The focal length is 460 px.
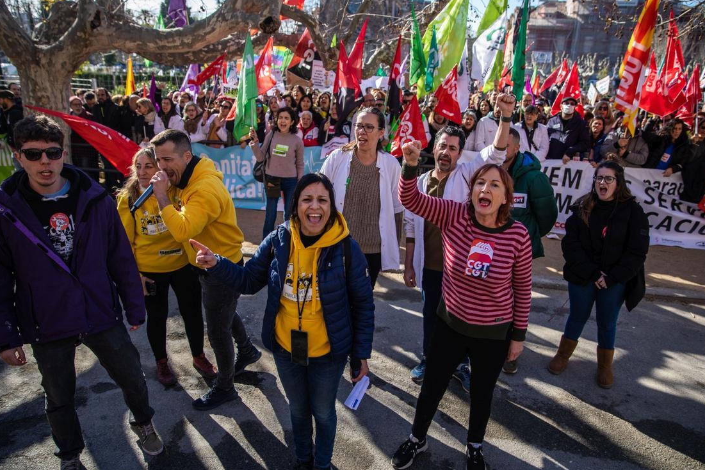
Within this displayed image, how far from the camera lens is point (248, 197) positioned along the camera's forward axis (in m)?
9.14

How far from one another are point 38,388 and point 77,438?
1113mm

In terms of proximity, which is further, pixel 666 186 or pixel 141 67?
pixel 141 67

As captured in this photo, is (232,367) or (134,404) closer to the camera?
(134,404)

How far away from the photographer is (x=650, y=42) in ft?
19.0

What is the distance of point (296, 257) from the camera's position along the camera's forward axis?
2.44 metres

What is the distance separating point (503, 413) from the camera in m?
3.45

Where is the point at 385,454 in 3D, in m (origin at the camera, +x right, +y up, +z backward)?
(0.22, -1.43, -3.00)

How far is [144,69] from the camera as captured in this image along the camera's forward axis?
32.1 metres

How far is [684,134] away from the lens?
7.66m

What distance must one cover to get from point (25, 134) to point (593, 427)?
401cm

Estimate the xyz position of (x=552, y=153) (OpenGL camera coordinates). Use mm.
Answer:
(3635, 1468, -8345)

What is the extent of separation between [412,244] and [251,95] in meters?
3.87

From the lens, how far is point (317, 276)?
2.41 metres

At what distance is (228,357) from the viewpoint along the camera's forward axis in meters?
3.37

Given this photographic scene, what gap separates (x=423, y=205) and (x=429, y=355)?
933mm

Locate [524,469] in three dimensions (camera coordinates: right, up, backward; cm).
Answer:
(109, -149, -290)

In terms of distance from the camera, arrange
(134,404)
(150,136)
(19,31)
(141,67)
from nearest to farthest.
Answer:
(134,404) < (19,31) < (150,136) < (141,67)

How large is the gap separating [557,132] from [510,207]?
22.2 ft

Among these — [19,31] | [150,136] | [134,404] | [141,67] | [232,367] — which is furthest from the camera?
[141,67]

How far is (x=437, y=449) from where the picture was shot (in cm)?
305

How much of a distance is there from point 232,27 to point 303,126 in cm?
217

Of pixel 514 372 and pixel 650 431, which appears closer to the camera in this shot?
pixel 650 431
